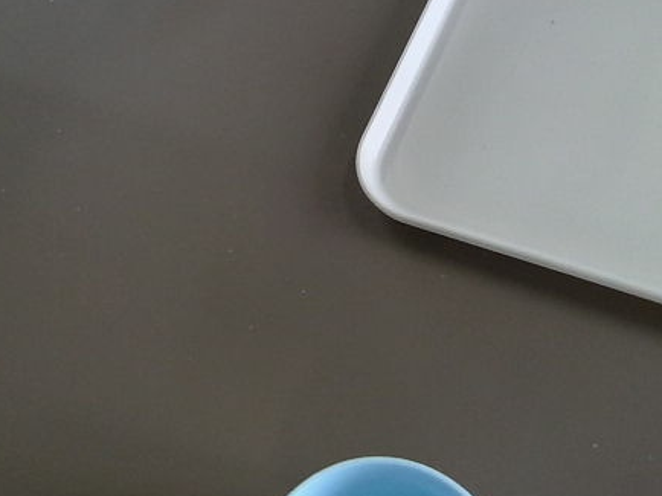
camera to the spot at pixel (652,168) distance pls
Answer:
12.3 in
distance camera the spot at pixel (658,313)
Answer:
11.4 in
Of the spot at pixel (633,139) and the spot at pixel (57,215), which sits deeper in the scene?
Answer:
The spot at pixel (57,215)
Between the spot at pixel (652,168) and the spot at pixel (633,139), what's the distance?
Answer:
0.6 in
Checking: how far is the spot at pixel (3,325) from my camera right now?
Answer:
14.2 in
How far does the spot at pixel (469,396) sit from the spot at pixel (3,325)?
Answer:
9.2 in
